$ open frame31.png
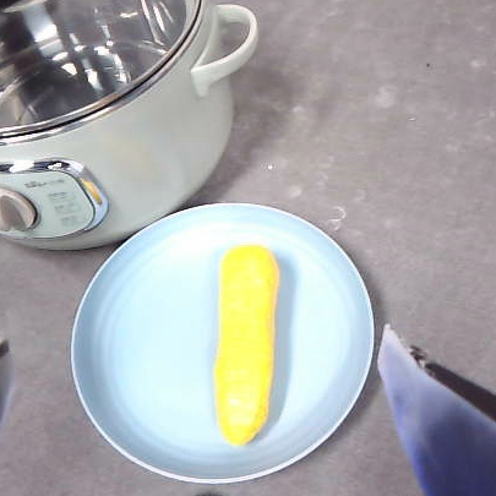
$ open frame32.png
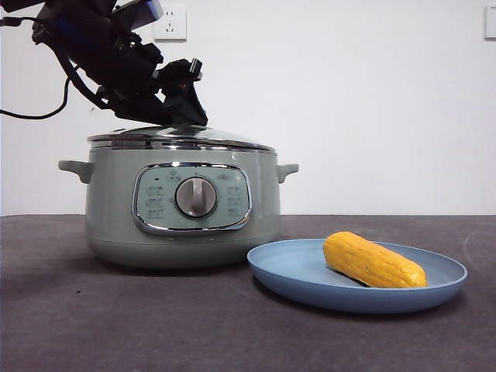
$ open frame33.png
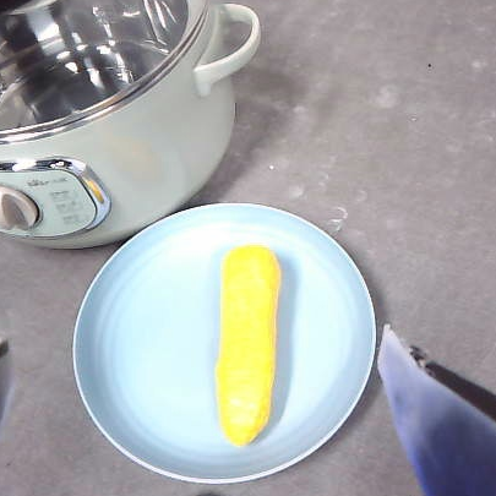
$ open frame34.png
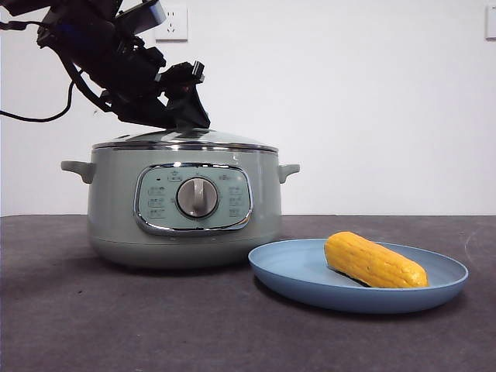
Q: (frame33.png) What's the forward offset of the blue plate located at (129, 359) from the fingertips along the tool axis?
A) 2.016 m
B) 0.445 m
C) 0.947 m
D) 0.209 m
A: D
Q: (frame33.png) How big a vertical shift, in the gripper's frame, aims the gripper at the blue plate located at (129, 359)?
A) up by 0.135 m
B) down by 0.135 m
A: B
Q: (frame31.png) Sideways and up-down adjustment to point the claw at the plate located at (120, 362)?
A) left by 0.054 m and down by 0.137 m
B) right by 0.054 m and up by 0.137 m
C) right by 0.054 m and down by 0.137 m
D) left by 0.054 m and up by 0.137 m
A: A
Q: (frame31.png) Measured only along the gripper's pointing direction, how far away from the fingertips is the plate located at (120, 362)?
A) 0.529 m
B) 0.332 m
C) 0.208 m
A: C
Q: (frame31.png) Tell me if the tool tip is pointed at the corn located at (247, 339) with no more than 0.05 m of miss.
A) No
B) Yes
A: A
